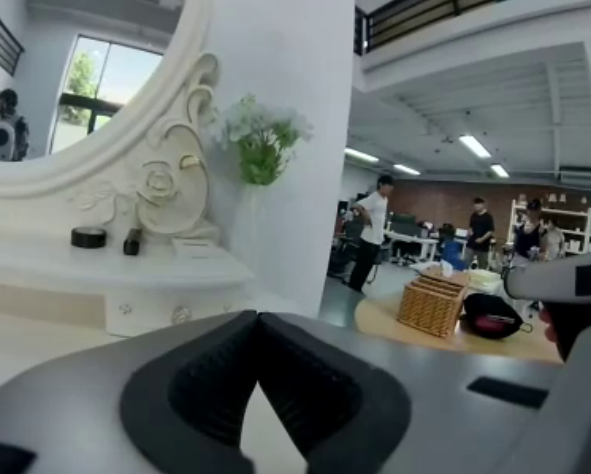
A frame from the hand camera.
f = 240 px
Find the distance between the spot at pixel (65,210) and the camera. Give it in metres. 0.243 m.
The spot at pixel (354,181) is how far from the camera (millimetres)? 4501 mm.
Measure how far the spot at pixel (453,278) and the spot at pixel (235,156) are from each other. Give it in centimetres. 64.7 cm.
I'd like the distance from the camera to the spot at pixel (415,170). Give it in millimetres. 4928 mm.
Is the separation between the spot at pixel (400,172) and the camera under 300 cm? No.
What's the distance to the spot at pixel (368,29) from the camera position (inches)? 97.1 in.
